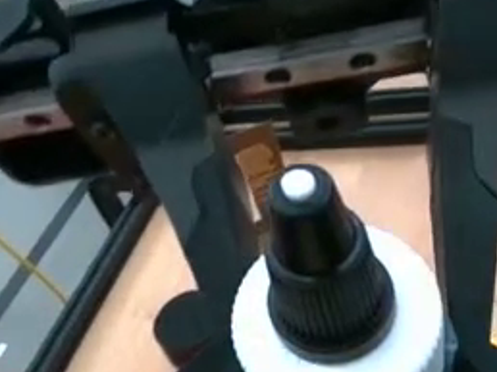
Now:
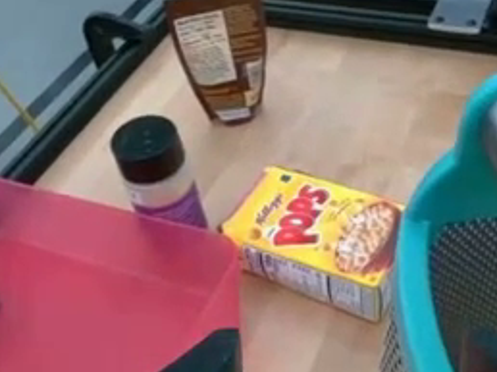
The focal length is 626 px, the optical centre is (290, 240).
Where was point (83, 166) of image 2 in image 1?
[115, 340]
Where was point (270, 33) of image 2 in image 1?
[284, 158]
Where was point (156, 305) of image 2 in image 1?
out of view
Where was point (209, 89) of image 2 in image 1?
hidden
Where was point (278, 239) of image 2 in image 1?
out of view
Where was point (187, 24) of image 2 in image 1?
hidden
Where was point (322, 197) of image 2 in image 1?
hidden
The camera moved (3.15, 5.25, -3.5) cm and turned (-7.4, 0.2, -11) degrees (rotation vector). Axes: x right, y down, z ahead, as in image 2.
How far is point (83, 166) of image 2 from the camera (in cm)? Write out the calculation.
Match in image 1: (115, 340)
Lens distortion: small
Without the rotation = (115, 340) rotated by (7.4, -0.2, 11) degrees = (106, 224)
Disparity in y = 224 - 166 = 58 px
Pixels from centre = 224 - 240 = -16 px
Depth = (focal length * move down - pixels from centre * move ahead) / disparity = (626 * 5.25 - (-16) * (-3.5)) / 58 = (3286.5 - 56) / 58 = 3230.5 / 58 = 55.7 cm
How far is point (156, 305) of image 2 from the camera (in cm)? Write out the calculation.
Match in image 1: out of view, so can't triangulate
Depth by eye: about 44.7 cm
